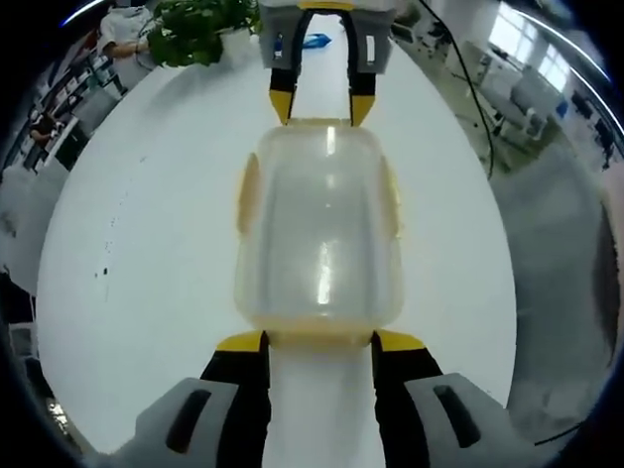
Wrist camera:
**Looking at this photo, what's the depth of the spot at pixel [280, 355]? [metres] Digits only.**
0.167

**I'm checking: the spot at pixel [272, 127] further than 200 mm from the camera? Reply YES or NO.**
YES

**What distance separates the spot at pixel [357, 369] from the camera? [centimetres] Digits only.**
16.1

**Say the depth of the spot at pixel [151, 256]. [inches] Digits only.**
8.2

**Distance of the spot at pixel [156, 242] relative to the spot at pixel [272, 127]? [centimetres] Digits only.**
22.9

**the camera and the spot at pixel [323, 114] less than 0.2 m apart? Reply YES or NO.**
NO

